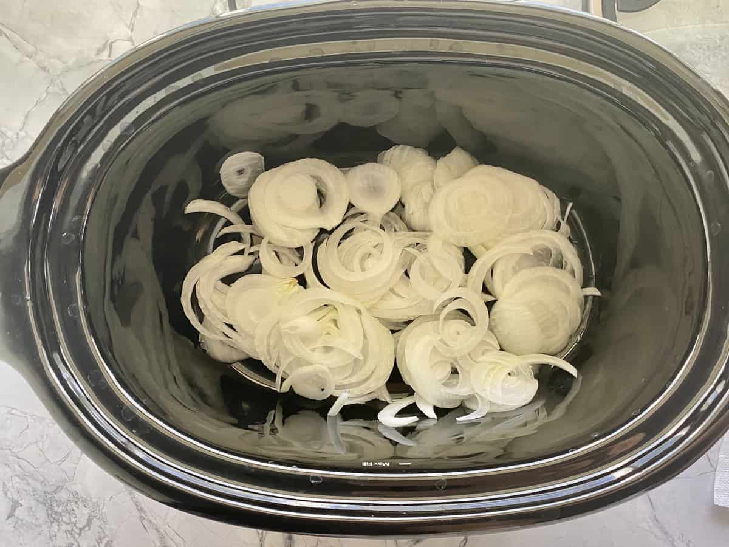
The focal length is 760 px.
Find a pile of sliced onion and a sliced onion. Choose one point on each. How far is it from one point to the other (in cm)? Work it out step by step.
Pile of sliced onion: pixel (390, 276), depth ≈ 39.3 cm
Sliced onion: pixel (489, 206), depth ≈ 38.9 cm
Offset across the image ≈ 6.2 cm
Depth offset = 39.3 - 38.9 = 0.4 cm
Distance = √(offset across the image² + depth offset²) = √(6.2² + 0.4²) = 6.2 cm
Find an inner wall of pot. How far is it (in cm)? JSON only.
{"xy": [476, 123], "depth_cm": 37.9}
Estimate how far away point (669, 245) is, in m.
0.351
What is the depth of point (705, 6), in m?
0.435
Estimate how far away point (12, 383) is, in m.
0.404
